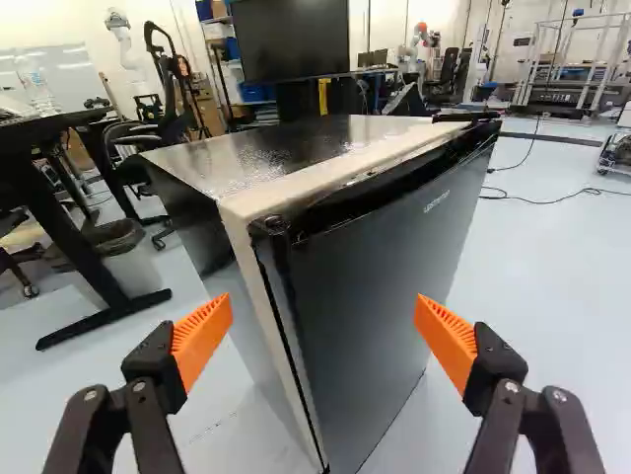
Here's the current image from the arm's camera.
> Depth to the dark door at [385, 286], please. Report lengths in inches.
Roughly 11.3in.
> Can you tell me which is farther away, pixel [368, 301] or pixel [468, 170]?
Pixel [468, 170].
> How far from the camera would you say pixel [168, 266] is in inches?
Roughly 58.2in.
> I want to know how far pixel [190, 299] is from the camera. Report lengths in inches.
Roughly 48.0in.
